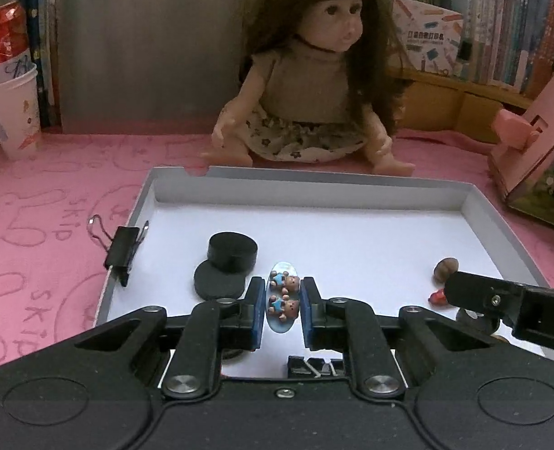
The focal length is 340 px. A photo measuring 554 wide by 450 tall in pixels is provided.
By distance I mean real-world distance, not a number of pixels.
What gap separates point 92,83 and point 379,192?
1.146 ft

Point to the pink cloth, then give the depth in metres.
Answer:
(14, 236), 0.224 metres

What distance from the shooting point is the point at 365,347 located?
2.96 inches

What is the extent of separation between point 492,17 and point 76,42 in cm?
57.3

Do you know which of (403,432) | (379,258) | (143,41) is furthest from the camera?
(143,41)

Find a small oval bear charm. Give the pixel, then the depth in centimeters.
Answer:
[283, 295], 14.9 centimeters

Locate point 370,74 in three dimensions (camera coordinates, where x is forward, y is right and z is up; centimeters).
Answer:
(32.0, 9.7, 15.7)

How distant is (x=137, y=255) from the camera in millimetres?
225

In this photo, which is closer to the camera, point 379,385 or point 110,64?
point 379,385

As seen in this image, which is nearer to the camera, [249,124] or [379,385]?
[379,385]

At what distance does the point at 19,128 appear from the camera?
29.0 cm

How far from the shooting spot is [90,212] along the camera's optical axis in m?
0.258

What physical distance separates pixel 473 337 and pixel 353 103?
30.2 cm

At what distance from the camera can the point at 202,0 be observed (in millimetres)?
318

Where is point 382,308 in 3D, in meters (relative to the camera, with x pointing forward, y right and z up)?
(0.220, 0.071, -0.058)

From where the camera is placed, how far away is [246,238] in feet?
0.774

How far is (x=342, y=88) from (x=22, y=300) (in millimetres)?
343

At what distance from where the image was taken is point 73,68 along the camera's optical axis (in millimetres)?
325

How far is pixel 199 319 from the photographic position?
0.298 ft
